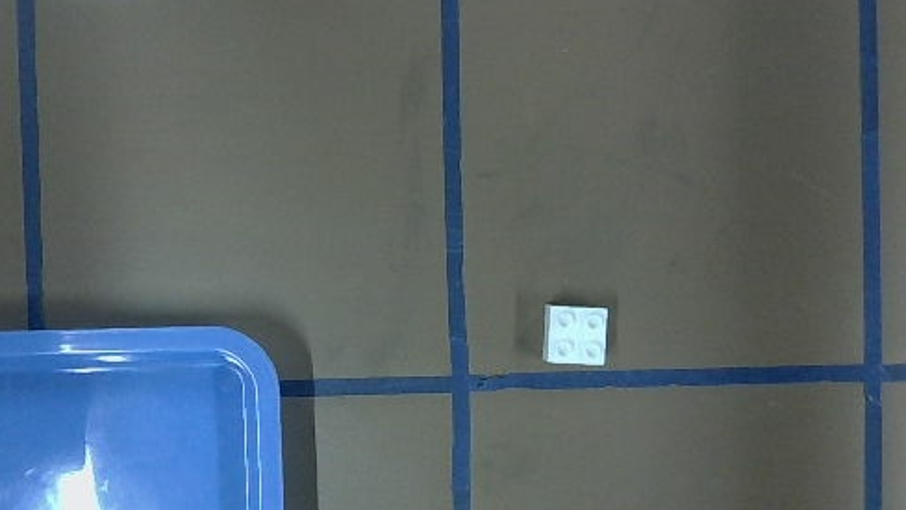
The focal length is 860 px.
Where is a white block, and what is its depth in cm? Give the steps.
Pixel: (575, 331)
Edges: (545, 333), (604, 337)
Apparent span = sqrt((604 - 545)^2 + (337 - 333)^2) = 59 px
Real span ≈ 3.3 cm
Distance = focal length * real span / apparent span = 860 * 3.3 / 59 = 48.1 cm
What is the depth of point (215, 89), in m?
0.493
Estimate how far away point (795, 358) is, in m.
0.494
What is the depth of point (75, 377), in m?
0.500
